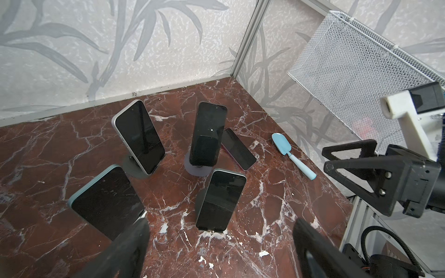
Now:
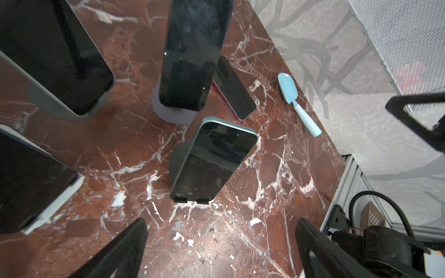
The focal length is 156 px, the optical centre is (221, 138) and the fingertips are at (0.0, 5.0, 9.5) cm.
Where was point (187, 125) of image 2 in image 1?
[206, 177]
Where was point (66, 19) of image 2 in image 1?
[143, 122]
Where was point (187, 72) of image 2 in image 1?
[205, 142]
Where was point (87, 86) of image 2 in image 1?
[148, 158]
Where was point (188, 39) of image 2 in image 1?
[206, 122]
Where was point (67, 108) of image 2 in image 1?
[144, 170]
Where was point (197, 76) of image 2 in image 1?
[211, 144]
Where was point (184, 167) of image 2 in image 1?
[203, 205]
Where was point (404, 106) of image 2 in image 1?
[331, 153]
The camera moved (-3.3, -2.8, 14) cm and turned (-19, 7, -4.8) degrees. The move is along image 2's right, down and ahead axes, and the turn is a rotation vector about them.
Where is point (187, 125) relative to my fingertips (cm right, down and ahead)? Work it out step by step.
Same point in image 1: (206, 177)
Lens distortion: small
With the camera's turn undone = (206, 177) rotated by (19, -7, 4.8) degrees = (186, 123)
Parallax in y = 123 − 125 = -2 px, too small to triangulate
Depth ≈ 29.7 cm
Right of the camera ≈ -6.5 cm
Down from the camera ≈ -2.2 cm
Offset = (right, down, depth) − fingertips = (-6.5, -2.2, 29.7) − (0.0, 5.0, 9.5) = (-6.5, -7.2, 20.2) cm
Would the fingertips close on that exact spot? no
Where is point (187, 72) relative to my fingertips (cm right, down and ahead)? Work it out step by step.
Same point in image 1: (205, 142)
Lens distortion: small, but non-square pixels can throw off triangulation
Depth ≈ 21.5 cm
Right of the camera ≈ -4.7 cm
Down from the camera ≈ -8.4 cm
Offset = (right, down, depth) − fingertips = (-4.7, -8.4, 21.5) − (0.0, 5.0, 9.5) = (-4.7, -13.4, 12.0) cm
Would the fingertips close on that exact spot? no
